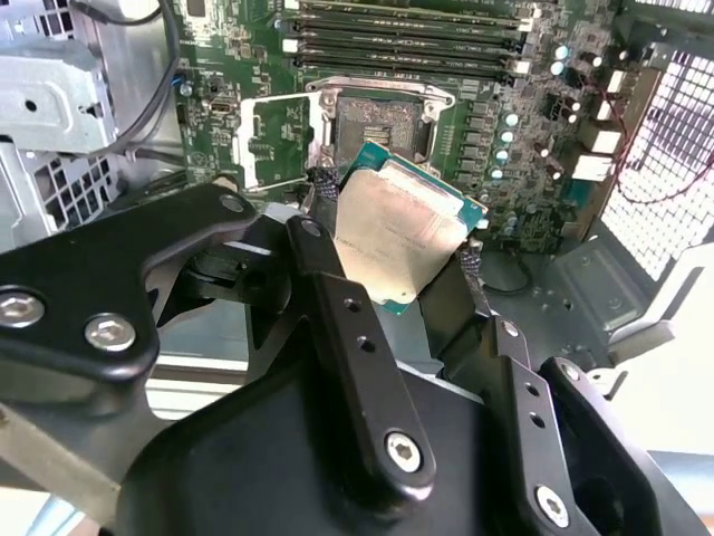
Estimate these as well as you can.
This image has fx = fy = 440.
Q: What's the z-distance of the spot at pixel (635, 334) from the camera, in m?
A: 0.246 m
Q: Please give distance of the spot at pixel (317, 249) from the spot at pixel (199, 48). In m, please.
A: 0.250 m
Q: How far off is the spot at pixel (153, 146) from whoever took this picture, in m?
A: 0.344 m
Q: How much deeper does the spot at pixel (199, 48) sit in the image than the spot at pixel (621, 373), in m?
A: 0.044 m
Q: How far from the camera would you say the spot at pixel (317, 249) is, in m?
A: 0.103 m
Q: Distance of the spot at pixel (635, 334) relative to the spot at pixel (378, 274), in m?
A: 0.179 m
